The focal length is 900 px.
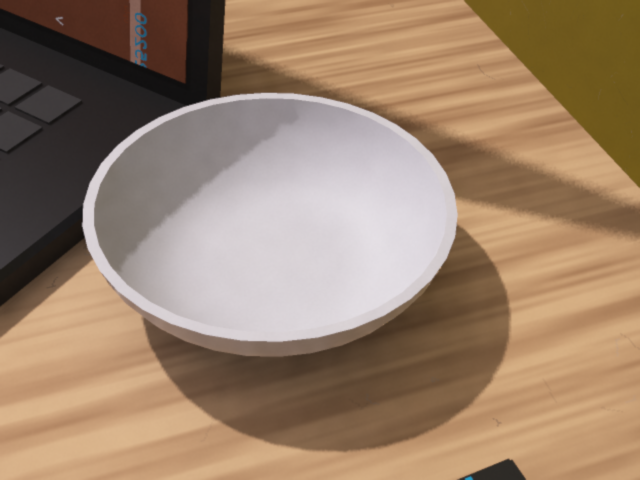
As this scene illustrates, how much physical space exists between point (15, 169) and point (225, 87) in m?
0.091

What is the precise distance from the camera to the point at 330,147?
294 millimetres

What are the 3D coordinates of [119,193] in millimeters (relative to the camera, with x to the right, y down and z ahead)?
(-59, -14, 267)

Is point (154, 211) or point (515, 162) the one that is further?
point (515, 162)

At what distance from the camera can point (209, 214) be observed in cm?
28.6

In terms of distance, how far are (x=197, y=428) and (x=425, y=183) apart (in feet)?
0.324

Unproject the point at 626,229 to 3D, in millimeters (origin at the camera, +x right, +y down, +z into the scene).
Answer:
(99, -3, 293)

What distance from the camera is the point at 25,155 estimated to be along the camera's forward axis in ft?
0.959

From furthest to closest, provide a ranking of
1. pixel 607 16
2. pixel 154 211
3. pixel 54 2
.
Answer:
pixel 54 2, pixel 607 16, pixel 154 211

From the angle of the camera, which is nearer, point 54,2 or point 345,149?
point 345,149

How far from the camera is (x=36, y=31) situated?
1.110 ft

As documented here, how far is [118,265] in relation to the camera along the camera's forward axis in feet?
0.819

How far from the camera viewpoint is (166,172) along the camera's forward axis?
283 millimetres

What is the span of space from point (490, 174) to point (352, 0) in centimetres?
12.7

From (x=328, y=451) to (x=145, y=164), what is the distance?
10.7 cm

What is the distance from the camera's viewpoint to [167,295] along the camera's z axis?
257 millimetres

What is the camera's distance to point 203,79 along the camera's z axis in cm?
30.5

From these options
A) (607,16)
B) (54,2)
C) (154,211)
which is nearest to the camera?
(154,211)

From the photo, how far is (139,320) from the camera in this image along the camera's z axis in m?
0.259

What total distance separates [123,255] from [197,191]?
0.041m

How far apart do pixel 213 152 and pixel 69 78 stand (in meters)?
0.071

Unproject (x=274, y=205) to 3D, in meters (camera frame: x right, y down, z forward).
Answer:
(-0.015, -0.011, 0.290)
